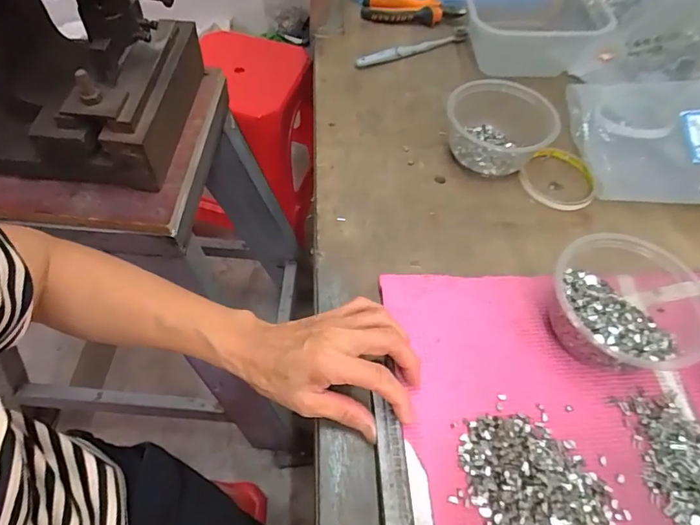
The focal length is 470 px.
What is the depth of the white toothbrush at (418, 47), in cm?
66.2
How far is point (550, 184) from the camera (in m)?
0.518
